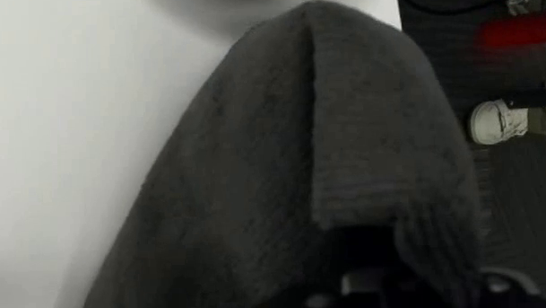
Operator: what is distance of the spot at (x=545, y=178) to the camera
Use millimetres. Format: JSON
Robot: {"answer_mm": 1807}
Operator: What's the camera depth reading for the spot at (x=87, y=141) (millimetres)? Format: JSON
Robot: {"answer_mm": 239}
Operator: What's the depth to the spot at (x=436, y=168) (millimetres)? Format: JSON
Robot: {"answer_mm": 136}
